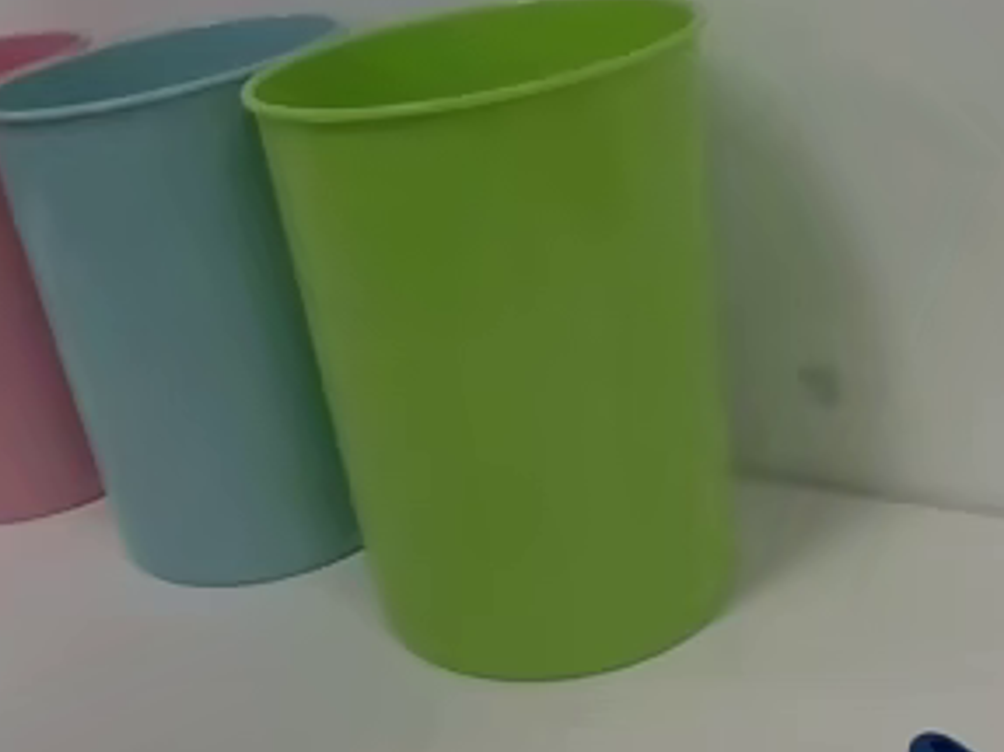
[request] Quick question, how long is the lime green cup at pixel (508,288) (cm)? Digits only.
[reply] 26.6
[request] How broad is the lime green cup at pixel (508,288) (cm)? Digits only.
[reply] 14.4
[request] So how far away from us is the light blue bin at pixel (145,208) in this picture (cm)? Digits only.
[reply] 53.5
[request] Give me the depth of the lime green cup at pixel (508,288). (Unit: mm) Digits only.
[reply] 449
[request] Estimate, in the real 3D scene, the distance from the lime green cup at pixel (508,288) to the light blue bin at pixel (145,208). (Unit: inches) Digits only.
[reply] 6.4
